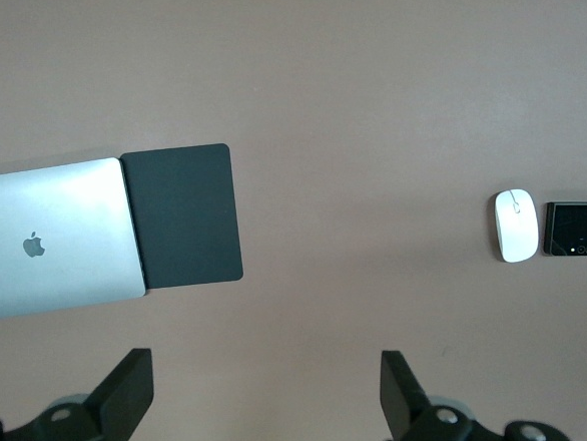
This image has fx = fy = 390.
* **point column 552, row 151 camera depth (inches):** 24
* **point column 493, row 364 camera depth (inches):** 25
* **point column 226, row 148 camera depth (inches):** 23
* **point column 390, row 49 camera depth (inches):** 22
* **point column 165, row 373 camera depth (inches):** 24
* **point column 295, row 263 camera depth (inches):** 24
